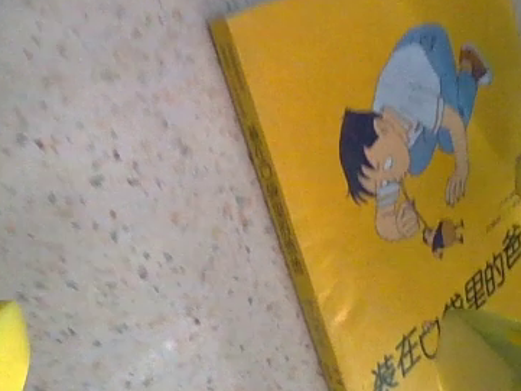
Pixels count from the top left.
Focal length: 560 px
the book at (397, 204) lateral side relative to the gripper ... right
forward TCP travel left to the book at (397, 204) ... 11.9 centimetres
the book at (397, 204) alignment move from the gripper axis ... right 6.6 centimetres, down 5.5 centimetres
